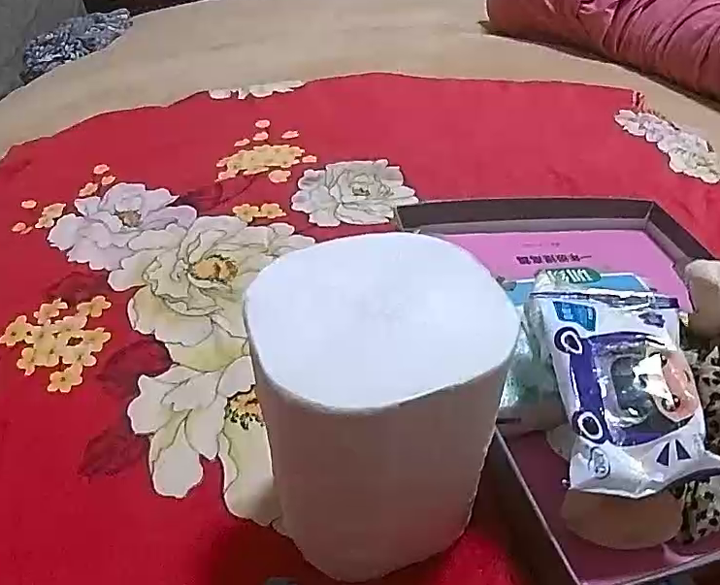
**Question:** If I'm looking through this camera, how far away is point (506, 399)? Report lengths in centimeters. Round it. Digits only.
**Answer:** 28

**Question:** Camera distance of point (554, 565)? Report lengths in centimeters. Round it. Digits only.
**Answer:** 21

**Question:** Using depth, how far is point (376, 364) from point (650, 471)? Report lengths in centimeters. Round it. Digits only.
**Answer:** 12

**Question:** How far back from the lens is point (100, 72)? Report lengths in centimeters. Round it. Digits only.
**Answer:** 103

**Question:** Does point (376, 364) appear deeper in the image than point (671, 152)? (yes/no)
**Answer:** No

